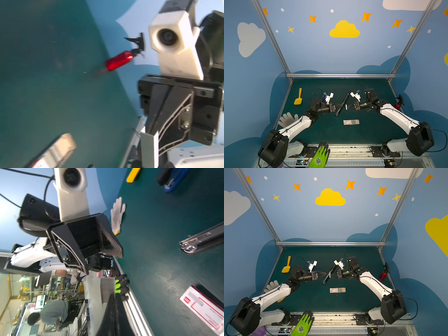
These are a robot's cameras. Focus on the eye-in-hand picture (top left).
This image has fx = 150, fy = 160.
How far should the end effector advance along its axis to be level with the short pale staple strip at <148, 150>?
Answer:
Around 0.024 meters to go.
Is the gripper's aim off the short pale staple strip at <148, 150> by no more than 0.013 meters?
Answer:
No.
